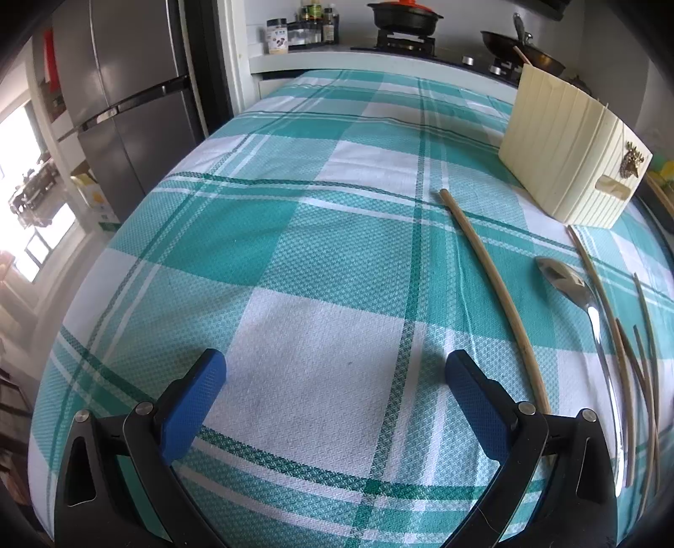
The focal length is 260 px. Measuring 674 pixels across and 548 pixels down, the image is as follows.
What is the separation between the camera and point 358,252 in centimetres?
14.8

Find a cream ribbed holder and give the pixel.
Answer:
(568, 160)

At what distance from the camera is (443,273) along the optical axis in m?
0.139

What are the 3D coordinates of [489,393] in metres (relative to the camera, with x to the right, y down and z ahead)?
(0.053, 0.039, 0.072)

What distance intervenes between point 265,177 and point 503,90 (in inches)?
25.15

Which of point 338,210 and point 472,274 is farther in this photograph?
point 338,210

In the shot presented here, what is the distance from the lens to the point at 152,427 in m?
0.055

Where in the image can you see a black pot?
(404,18)

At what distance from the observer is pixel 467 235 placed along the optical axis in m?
0.156

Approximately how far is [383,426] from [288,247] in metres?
0.108

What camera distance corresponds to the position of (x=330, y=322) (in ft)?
0.401

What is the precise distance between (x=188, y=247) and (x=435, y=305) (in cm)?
15.5

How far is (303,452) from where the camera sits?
3.44 inches

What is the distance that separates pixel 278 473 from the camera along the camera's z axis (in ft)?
0.266

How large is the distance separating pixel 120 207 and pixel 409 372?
5.026 feet

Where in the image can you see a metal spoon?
[568,278]

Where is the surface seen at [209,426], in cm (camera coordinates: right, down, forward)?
(-5.5, 6.5, 9.1)

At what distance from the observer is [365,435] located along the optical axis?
92mm

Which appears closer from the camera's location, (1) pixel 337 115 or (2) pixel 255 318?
(2) pixel 255 318

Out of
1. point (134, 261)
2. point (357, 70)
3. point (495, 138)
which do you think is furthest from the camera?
point (357, 70)

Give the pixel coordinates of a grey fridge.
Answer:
(126, 105)
